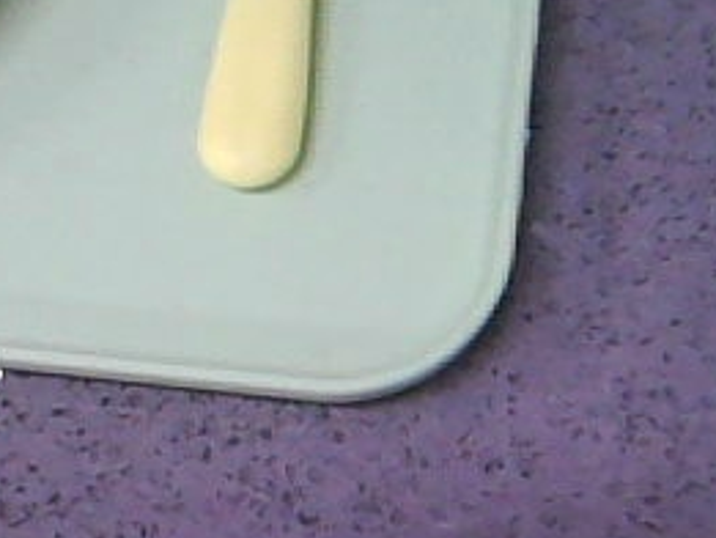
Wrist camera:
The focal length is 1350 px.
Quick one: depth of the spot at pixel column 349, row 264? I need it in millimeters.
280
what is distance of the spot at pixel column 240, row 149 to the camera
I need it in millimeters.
285
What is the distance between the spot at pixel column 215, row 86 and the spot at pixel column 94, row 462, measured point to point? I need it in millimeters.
86
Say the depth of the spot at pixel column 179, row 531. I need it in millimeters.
258
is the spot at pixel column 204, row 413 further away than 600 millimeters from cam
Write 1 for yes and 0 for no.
0
